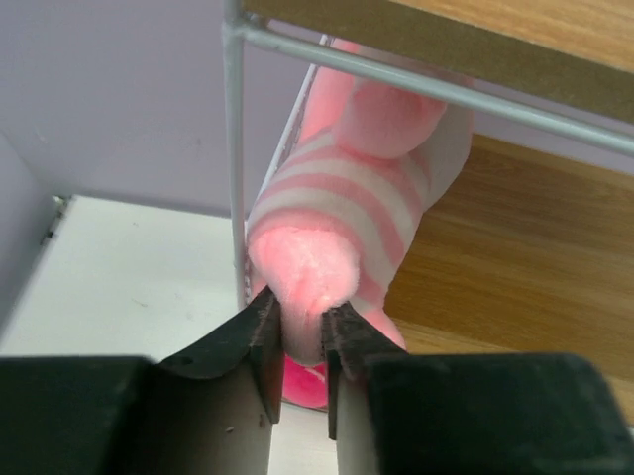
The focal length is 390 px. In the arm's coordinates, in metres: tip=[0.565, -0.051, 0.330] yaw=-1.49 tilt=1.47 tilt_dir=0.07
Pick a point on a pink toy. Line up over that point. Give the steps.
Pink toy: pixel (381, 148)
Going straight down, the gripper lands at: (304, 285)
Gap right in the image ≈ 0.024 m
Gap up in the image ≈ 0.041 m
Image right, in the arm's axes = (cos(yaw), sin(yaw)) = (cos(-1.49), sin(-1.49)) = (0.081, -0.997)
Image up, in the arm's axes = (-sin(yaw), cos(yaw)) = (0.997, 0.081)
Move = gap right × image right + gap up × image up = 0.024 × (0.081, -0.997) + 0.041 × (0.997, 0.081) = (0.043, -0.021) m
Target = tip + move = (0.565, -0.051) + (0.043, -0.021) = (0.608, -0.072) m
Length of the move = √(0.043² + (-0.021)²) = 0.048 m
Already lined up (within 0.02 m)? 0.048 ≥ 0.02, so no
